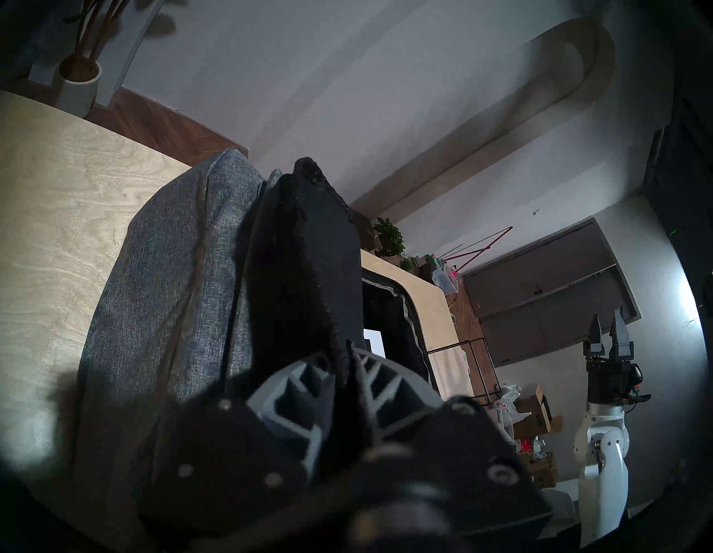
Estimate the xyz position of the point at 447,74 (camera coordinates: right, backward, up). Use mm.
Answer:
(482, -1225, 1005)

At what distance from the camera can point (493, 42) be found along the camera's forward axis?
3.538ft

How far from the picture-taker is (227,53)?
1.105m

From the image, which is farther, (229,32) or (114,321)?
(229,32)

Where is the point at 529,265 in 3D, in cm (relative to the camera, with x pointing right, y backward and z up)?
(263.2, -378.7, 13.4)

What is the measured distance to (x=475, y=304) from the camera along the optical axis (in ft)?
13.748

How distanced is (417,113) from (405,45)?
0.388 m

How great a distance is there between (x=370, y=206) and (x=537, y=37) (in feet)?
5.546

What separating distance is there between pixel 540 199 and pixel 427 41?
2485 mm

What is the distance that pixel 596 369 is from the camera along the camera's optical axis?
42.7 cm

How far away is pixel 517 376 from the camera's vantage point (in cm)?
361.5

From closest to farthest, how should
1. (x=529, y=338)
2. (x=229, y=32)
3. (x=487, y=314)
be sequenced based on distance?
(x=229, y=32) < (x=529, y=338) < (x=487, y=314)

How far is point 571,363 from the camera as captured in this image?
319.3 cm

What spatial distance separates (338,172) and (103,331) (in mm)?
1686

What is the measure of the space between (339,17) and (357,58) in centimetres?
23.8

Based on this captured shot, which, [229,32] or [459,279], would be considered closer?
[229,32]

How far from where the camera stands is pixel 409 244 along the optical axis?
8.920 ft

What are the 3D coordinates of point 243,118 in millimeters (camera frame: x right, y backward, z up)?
(-614, -1443, 886)

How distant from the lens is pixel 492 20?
0.973 meters

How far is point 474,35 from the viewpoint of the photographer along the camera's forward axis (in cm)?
104.6

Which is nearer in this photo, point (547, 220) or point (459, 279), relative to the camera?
point (547, 220)

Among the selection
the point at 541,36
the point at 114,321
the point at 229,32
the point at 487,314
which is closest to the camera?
the point at 114,321

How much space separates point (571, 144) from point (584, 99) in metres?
0.380
